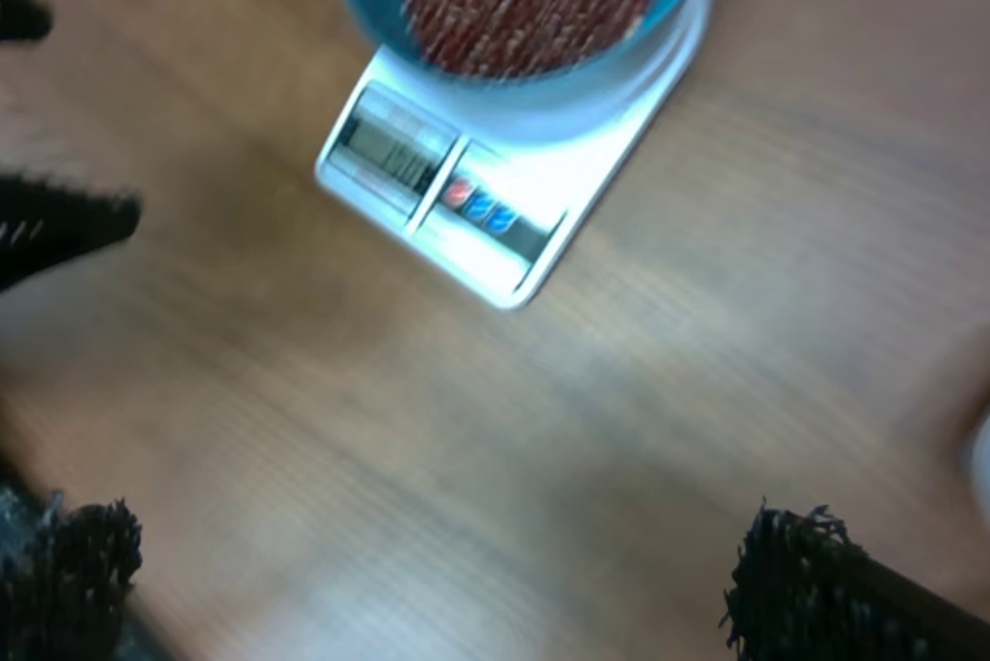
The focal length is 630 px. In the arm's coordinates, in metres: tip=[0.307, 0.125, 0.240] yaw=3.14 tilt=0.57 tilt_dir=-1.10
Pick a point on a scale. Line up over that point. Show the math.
Scale: at (476, 168)
Where the gripper would land: (577, 409)
Gap right in the picture ≈ -0.051 m
Gap up in the picture ≈ 0.130 m
Picture right, in the arm's axes = (cos(yaw), sin(yaw)) = (cos(3.14), sin(3.14)) = (-1.000, 0.002)
Picture up, in the arm's axes = (-sin(yaw), cos(yaw)) = (-0.002, -1.000)
Move = gap right · picture right + gap up · picture up = -0.051 · (-1.000, 0.002) + 0.130 · (-0.002, -1.000) = (0.051, -0.130) m
Goal = tip + move = (0.307, 0.125) + (0.051, -0.130) = (0.358, -0.005) m
Distance to move = √(0.051² + (-0.130)²) = 0.140 m
Lined up before moving (within 0.02 m)? 0.140 ≥ 0.02, so no
